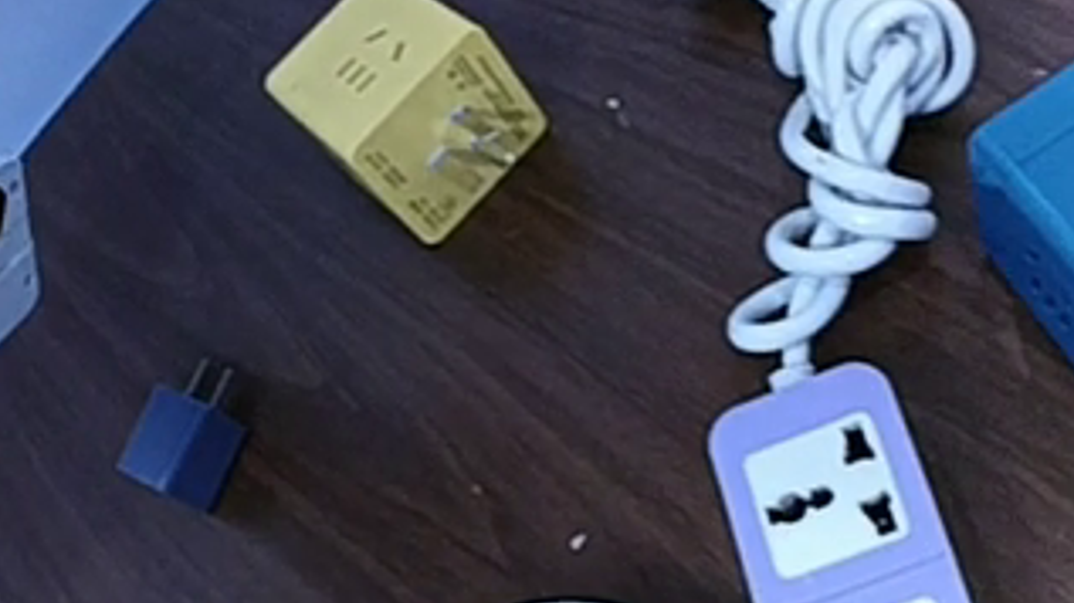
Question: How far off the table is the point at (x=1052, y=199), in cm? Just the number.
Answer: 5.9

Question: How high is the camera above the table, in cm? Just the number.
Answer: 29.7

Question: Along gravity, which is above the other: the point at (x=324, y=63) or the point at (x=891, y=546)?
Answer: point at (x=324, y=63)

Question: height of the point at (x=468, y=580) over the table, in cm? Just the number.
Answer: 0.0

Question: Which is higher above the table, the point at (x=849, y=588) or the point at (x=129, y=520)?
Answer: point at (x=849, y=588)

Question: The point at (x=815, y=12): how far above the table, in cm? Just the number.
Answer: 4.1

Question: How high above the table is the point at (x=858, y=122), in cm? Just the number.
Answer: 3.7

